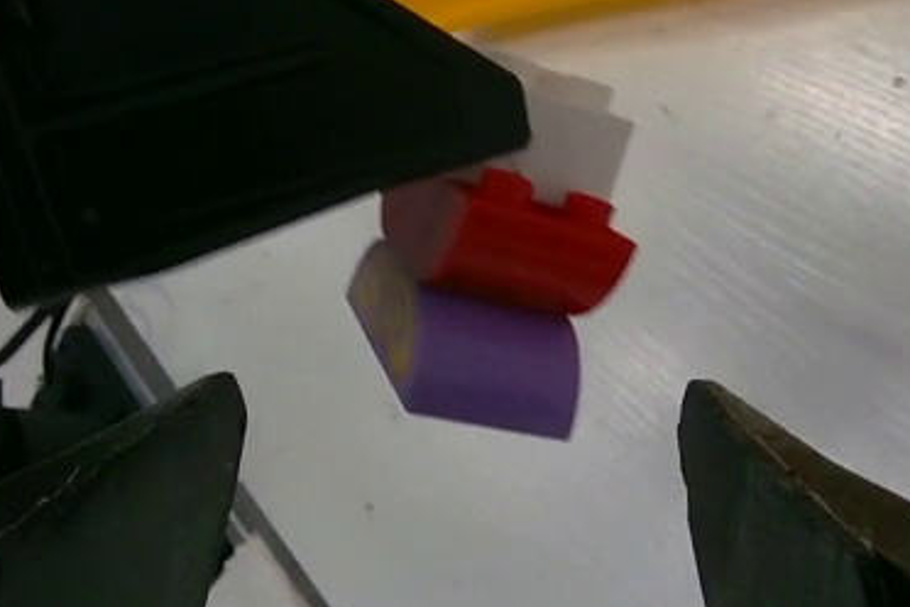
I want to know how far the red lego at (480, 238) is from the camera. Measure in mm. Roughly is fine. Answer: Roughly 162 millimeters
How much does the wrist need to advance for the fingertips to be even with the purple lego at (475, 361)? Measure in mm. Roughly is fine. Answer: Roughly 14 millimeters
distance left right from fingers to the red lego at (480, 238)? Measure in mm. Roughly is fine. Answer: 3 millimeters right
